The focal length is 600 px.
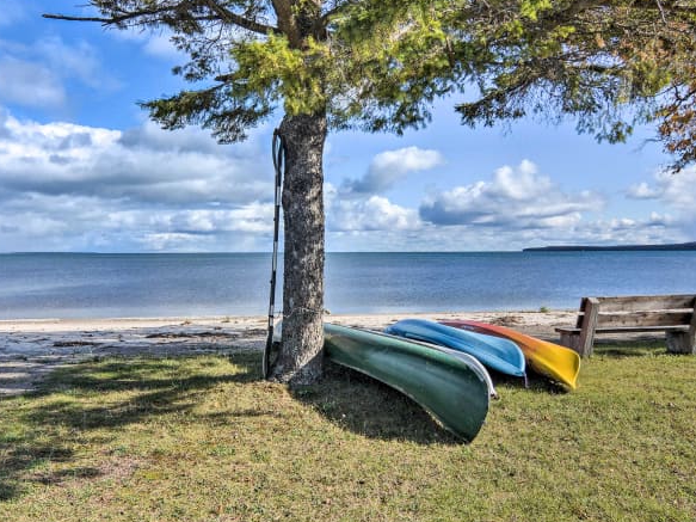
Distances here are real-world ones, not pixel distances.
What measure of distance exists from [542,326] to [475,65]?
28.9 ft

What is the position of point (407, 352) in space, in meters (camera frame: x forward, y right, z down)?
(6.50, 0.61, 0.97)

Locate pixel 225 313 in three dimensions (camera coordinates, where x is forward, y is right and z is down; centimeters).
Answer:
(2489, -523, 220)

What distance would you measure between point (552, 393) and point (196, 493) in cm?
415

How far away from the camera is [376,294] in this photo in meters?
37.0

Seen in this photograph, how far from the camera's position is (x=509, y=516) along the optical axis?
394 cm

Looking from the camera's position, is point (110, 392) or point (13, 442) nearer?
point (13, 442)

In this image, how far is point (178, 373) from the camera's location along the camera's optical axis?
7.45 meters

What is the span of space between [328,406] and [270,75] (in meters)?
3.27

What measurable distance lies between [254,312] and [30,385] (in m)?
18.5

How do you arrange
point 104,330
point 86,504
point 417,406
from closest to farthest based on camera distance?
point 86,504 → point 417,406 → point 104,330

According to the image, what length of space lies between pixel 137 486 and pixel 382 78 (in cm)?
423

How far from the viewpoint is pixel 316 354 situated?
686cm

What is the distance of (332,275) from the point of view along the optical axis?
61.9 metres

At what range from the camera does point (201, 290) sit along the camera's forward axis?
1565 inches

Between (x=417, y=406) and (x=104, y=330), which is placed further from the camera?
(x=104, y=330)

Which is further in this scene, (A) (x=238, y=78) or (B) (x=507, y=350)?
(B) (x=507, y=350)

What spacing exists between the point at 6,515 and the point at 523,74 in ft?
22.9

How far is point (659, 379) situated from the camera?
7.35 metres

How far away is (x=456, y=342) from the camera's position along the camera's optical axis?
7457 mm

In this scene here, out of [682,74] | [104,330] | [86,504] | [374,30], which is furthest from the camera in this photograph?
[104,330]

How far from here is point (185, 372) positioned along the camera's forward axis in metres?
7.51

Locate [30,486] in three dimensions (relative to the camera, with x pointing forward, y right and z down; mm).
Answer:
(4206, -2319, 1642)
